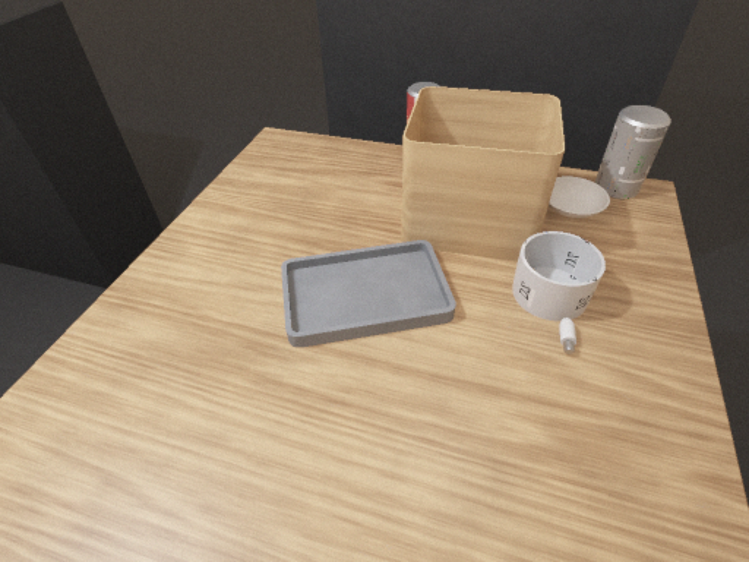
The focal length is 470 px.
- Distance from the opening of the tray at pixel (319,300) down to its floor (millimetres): 14
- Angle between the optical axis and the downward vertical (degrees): 45
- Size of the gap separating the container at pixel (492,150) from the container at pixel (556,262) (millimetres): 14
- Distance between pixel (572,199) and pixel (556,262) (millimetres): 165
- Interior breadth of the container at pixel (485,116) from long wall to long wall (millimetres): 150
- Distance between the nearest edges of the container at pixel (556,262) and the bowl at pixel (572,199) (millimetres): 97
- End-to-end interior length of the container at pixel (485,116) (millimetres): 178
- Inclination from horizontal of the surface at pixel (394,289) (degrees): 0
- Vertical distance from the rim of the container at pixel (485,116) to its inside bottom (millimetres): 158
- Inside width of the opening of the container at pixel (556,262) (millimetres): 86
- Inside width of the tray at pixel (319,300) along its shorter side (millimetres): 117
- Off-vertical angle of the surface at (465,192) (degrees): 0
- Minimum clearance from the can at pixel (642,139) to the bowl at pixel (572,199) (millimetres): 15
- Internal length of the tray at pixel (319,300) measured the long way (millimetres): 185
